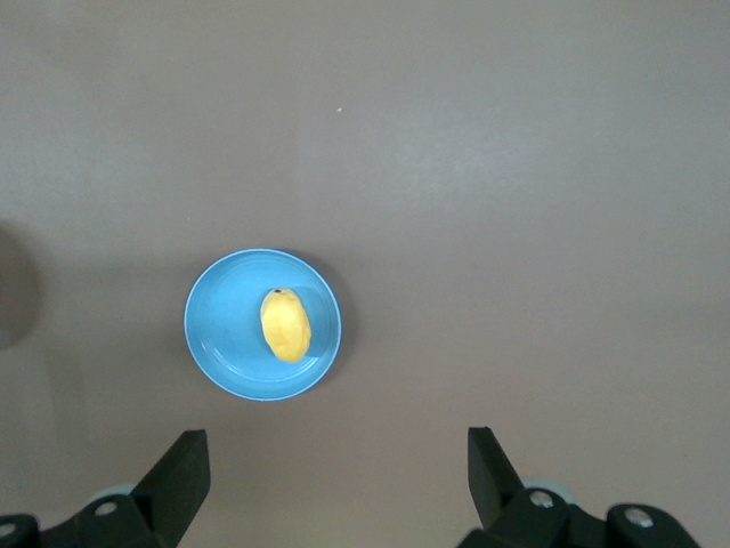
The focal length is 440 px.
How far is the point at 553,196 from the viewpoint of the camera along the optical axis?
21.33 inches

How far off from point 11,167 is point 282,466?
518 mm

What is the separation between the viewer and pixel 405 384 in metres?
0.583

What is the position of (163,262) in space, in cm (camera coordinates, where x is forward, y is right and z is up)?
(56.2, -26.1, 1.8)

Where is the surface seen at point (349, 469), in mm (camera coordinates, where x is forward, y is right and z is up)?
(604, -25, -266)

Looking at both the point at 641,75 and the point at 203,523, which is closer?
the point at 641,75

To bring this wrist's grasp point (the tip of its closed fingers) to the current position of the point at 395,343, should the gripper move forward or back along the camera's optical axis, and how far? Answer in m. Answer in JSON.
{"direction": "forward", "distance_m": 0.411}

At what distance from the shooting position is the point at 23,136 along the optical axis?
53.9cm

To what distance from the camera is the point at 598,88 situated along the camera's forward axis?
52.0 cm

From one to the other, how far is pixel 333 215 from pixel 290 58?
0.625ft

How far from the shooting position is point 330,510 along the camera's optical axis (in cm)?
61.5

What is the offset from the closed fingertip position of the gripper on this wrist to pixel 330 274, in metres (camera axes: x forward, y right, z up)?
(0.398, -0.037, 0.061)

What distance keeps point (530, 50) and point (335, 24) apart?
23.1 centimetres

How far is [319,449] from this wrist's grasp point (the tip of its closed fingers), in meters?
0.474

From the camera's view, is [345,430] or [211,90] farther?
[345,430]

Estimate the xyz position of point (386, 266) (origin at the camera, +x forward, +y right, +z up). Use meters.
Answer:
(0.559, 0.023, 0.012)

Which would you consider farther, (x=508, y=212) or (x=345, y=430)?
(x=345, y=430)

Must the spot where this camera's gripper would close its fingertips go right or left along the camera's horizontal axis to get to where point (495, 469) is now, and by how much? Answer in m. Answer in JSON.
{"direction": "right", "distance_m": 0.046}

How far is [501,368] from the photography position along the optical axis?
578 millimetres

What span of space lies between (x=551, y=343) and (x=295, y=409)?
348 millimetres

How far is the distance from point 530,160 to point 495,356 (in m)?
0.251

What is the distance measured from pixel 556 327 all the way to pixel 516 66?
32.4 cm

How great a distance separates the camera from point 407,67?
1.705ft

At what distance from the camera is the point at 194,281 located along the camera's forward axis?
22.27 inches

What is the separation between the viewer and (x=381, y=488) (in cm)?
60.8
